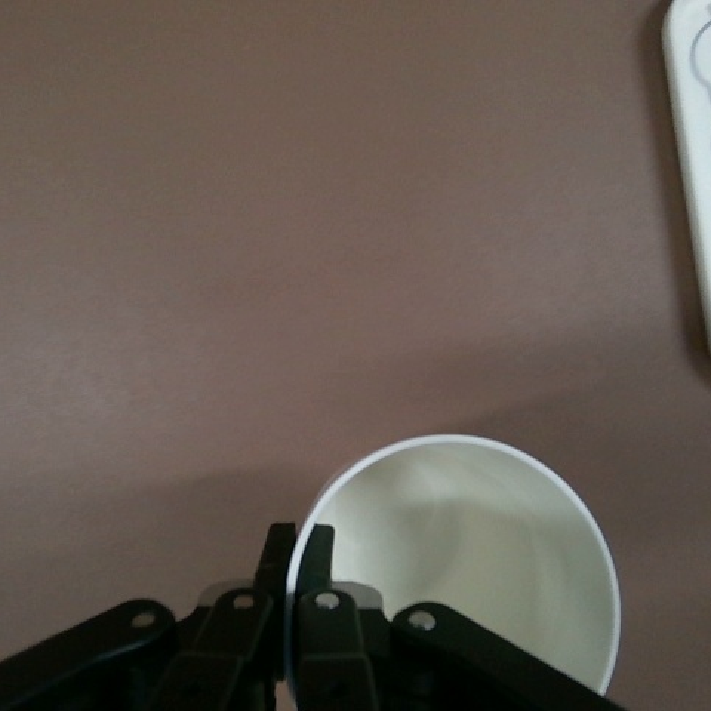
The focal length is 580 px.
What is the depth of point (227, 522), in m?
0.292
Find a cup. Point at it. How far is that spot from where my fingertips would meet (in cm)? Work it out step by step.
Where the fingertips would meet: at (299, 579), depth ≈ 16.4 cm
Cup: at (459, 522), depth ≈ 19.8 cm
Ahead = object depth - fingertip depth = 19.8 - 16.4 = 3.4 cm
Right of the fingertips ≈ 5.3 cm
Down from the fingertips ≈ -0.7 cm
Distance = √(ahead² + right² + down²) = √(3.4² + 5.3² + (-0.7)²) = 6.3 cm
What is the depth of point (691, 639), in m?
0.297
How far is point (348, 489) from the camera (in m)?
0.206
